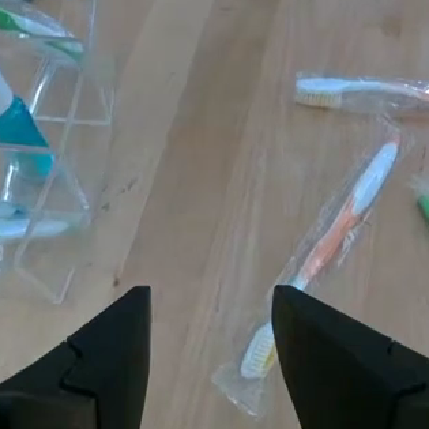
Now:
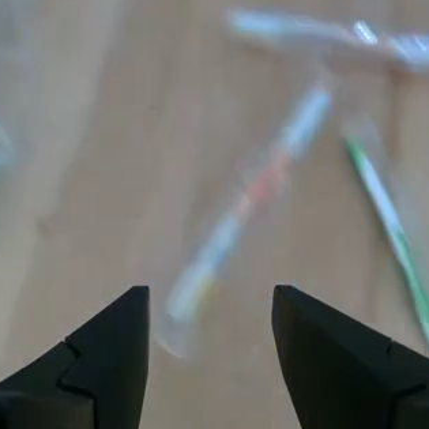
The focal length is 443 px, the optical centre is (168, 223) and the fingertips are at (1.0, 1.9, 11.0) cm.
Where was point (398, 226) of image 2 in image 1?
out of view
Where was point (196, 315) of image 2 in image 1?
[267, 374]
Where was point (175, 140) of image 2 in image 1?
[241, 202]
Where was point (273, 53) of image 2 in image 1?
[337, 112]
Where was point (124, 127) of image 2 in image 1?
[193, 190]
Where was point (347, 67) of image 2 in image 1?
[416, 122]
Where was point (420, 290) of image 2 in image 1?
out of view
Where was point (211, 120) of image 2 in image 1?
[277, 181]
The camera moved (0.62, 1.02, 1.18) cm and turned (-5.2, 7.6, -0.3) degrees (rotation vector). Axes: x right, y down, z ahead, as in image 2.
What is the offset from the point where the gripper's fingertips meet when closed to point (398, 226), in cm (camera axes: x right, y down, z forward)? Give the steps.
In image 1: out of view, so can't triangulate
Depth by eye ≈ 25.5 cm
Right of the camera ≈ 13.4 cm
Down from the camera ≈ 0.2 cm
From the fingertips = (right, down, depth) − fingertips = (13.4, 0.2, 25.5) − (1.0, 1.9, 11.0) = (12.4, -1.7, 14.5) cm
Between the fingers? no
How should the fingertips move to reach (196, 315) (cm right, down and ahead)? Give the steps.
In image 1: (267, 374)
Lens distortion: small, but the parallax is too slight for a reliable depth
Depth by eye ≈ 23.9 cm
Right of the camera = (x − centre x) × depth / focal length = (196 − 168) × 23.9 / 443 = 1.5 cm
Down from the camera = (y − centre y) × depth / focal length = (315 − 223) × 23.9 / 443 = 5.0 cm
From the fingertips = (right, down, depth) − fingertips = (1.5, 5.0, 23.9) − (1.0, 1.9, 11.0) = (0.5, 3.1, 12.9) cm
Between the fingers? no
